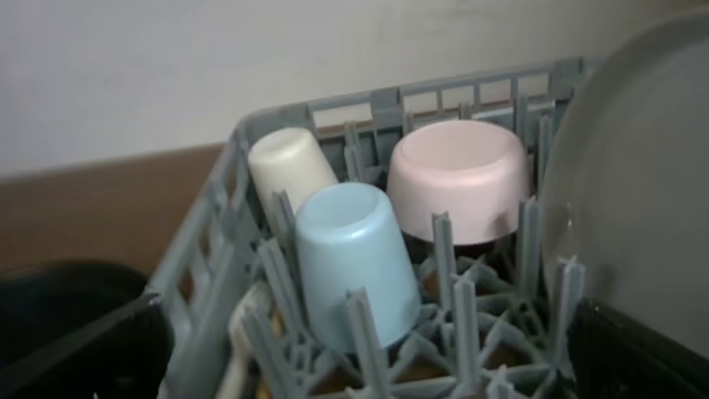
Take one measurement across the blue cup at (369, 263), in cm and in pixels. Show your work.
Real size ≈ 6.5 cm
Edge pixels: (301, 275), (408, 257)
Size in the image = √((408 − 301)² + (275 − 257)²) = 109 px
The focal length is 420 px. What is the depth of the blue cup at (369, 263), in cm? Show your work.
Distance from the camera = focal length × real size / size in the image = 420 × 6.5 / 109 = 25.0 cm
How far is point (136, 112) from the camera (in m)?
0.62
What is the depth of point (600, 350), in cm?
8.2
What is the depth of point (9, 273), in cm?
39.7
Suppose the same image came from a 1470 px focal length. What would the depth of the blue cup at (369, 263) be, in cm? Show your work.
Distance from the camera = focal length × real size / size in the image = 1470 × 6.5 / 109 = 87.7 cm
